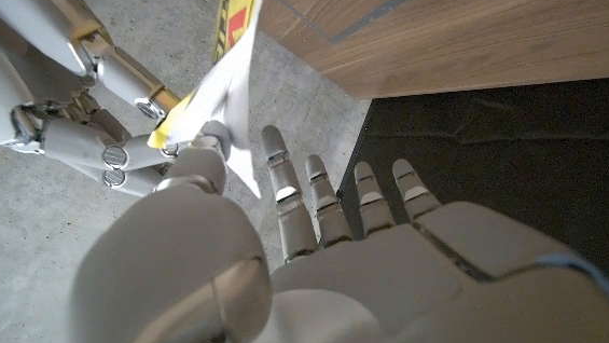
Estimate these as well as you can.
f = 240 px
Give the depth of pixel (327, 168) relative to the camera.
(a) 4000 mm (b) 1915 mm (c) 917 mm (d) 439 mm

(c) 917 mm

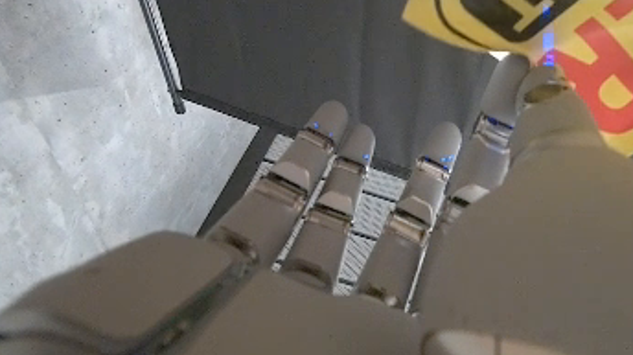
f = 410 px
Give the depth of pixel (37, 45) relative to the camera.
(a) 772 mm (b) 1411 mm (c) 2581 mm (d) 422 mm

(a) 772 mm

